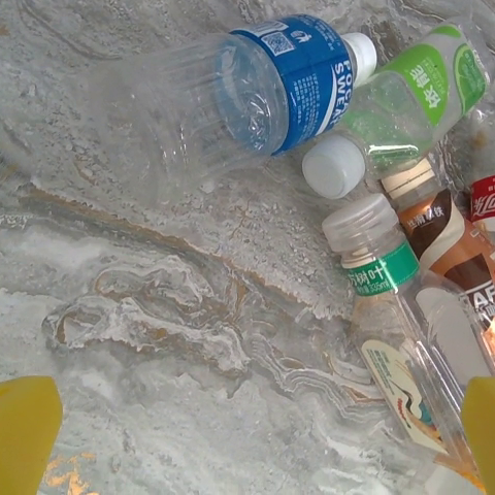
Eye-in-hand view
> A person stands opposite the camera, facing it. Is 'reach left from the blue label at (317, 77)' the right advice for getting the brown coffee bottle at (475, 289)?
yes
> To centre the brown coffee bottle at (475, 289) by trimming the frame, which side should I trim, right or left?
left
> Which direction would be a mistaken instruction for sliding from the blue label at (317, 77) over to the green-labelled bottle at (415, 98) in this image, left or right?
left
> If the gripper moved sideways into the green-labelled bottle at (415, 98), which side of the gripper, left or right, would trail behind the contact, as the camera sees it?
left
